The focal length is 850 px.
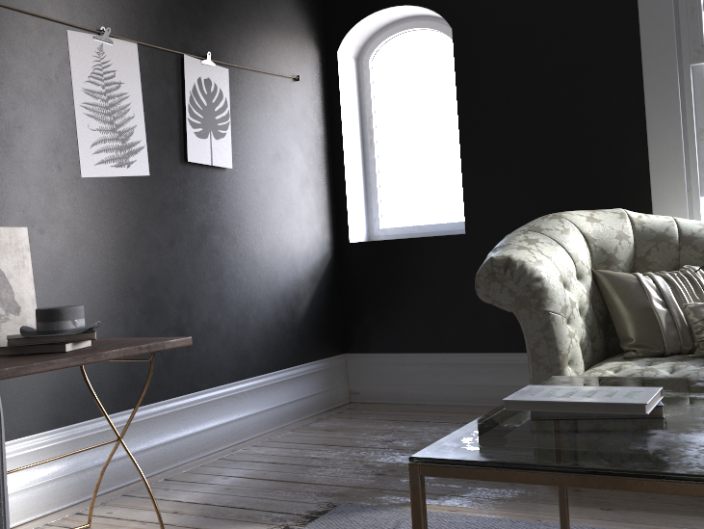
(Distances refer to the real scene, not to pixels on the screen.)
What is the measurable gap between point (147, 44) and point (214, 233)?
3.46 ft

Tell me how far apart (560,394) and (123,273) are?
254cm

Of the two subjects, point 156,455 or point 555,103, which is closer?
point 156,455

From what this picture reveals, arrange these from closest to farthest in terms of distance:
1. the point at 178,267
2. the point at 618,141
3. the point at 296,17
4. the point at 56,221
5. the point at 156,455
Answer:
the point at 56,221
the point at 156,455
the point at 178,267
the point at 618,141
the point at 296,17

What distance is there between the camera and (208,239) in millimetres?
4566

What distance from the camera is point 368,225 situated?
610cm

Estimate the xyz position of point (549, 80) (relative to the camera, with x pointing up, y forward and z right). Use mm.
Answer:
(1104, 5179, 1181)

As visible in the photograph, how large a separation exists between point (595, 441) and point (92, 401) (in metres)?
2.62

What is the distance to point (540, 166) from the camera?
205 inches

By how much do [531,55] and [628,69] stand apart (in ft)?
1.90

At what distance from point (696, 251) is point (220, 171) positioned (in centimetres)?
247

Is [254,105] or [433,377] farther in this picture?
[433,377]

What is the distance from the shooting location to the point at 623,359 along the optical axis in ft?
12.5

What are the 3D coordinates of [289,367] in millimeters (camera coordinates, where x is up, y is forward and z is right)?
(-631, 5225, -385)

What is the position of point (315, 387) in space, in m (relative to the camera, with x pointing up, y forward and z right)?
(-0.79, 5.45, -0.24)

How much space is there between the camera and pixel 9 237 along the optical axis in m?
3.03

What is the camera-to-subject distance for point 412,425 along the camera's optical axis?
491 cm

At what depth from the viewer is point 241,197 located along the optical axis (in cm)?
487

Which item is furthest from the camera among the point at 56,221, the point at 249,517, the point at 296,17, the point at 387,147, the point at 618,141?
the point at 387,147

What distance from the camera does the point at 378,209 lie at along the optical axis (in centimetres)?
605

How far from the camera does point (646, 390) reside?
1953mm

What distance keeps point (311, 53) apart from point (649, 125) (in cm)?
221

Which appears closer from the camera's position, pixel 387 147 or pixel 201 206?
pixel 201 206
